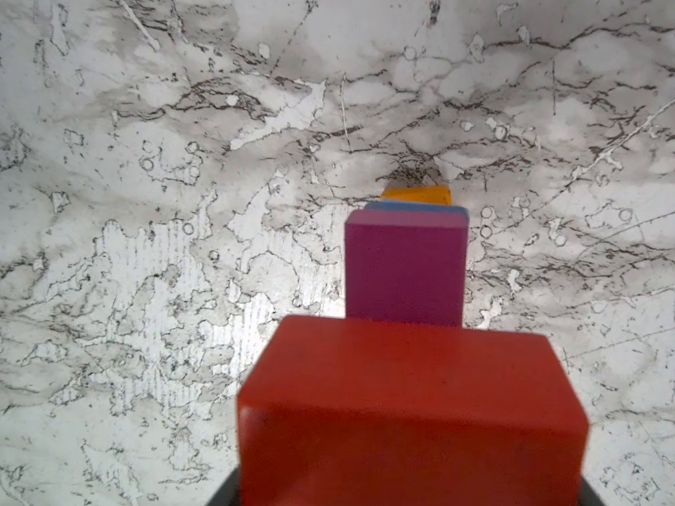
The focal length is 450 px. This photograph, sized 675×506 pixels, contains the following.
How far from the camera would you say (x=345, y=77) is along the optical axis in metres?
0.185

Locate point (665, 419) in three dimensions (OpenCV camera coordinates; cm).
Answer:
(16.0, 7.6, 20.0)

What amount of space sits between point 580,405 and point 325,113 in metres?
0.149

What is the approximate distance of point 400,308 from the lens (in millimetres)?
113

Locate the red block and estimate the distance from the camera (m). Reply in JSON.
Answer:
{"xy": [412, 413], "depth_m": 0.074}

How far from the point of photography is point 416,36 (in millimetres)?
175

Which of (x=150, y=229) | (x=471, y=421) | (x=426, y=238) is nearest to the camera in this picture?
(x=471, y=421)

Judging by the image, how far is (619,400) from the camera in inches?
7.94

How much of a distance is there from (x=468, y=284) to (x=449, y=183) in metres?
0.045

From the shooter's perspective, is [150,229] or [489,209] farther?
[150,229]

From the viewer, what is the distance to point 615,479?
214 millimetres

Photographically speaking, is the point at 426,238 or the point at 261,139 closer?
the point at 426,238

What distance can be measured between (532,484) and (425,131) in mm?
140

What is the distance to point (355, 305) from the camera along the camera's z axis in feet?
0.377

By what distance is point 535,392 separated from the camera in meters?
0.078

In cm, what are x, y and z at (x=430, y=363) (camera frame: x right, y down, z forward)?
(1.8, 2.0, 8.6)

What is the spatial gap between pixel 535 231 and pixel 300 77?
11.7 cm

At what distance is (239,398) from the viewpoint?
0.265ft
